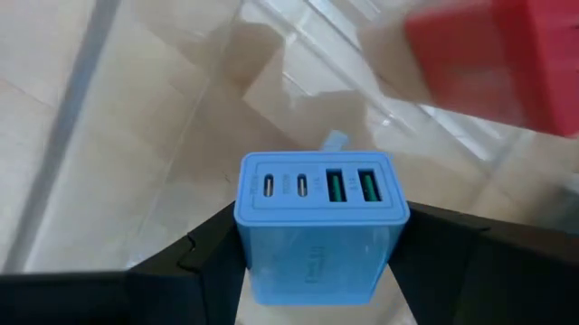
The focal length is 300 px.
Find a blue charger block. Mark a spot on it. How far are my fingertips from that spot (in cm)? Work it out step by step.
Where the fingertips would meet: at (316, 211), depth ≈ 10.9 cm
Blue charger block: at (322, 212), depth ≈ 7.5 cm
Forward = object depth − fingertip depth = 7.5 − 10.9 = -3.4 cm
Right of the fingertips ≈ -0.2 cm
Down from the fingertips ≈ -0.5 cm
Straight-line distance = √(forward² + right² + down²) = √((-3.4)² + (-0.2)² + (-0.5)²) = 3.4 cm
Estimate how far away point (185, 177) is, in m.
0.129
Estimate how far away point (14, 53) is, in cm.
10.6
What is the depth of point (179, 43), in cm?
11.3
